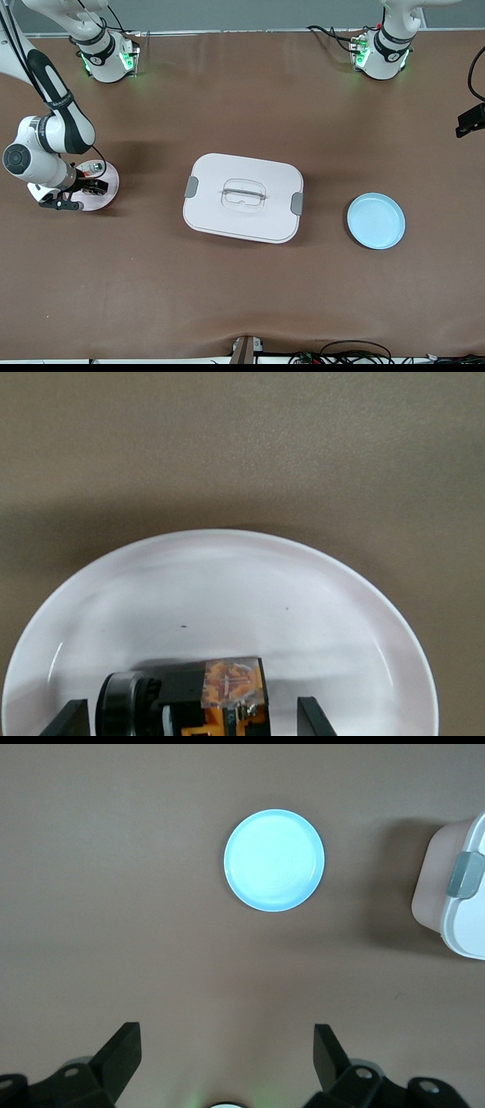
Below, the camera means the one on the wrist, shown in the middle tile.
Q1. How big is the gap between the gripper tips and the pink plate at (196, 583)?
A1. 2.3 in

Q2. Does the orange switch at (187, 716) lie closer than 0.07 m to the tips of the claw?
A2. yes

